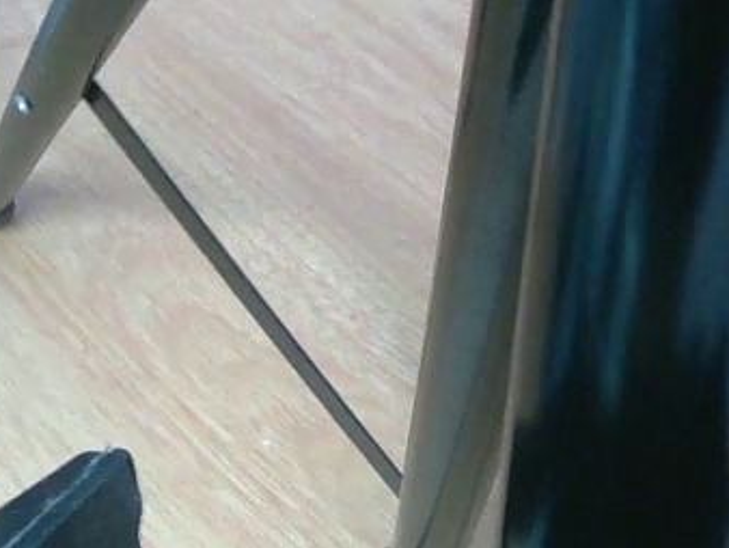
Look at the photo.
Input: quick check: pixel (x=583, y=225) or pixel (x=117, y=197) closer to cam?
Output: Pixel (x=583, y=225)
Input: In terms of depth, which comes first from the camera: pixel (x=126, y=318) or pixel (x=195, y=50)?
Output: Pixel (x=126, y=318)
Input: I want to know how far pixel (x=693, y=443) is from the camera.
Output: 7.3cm
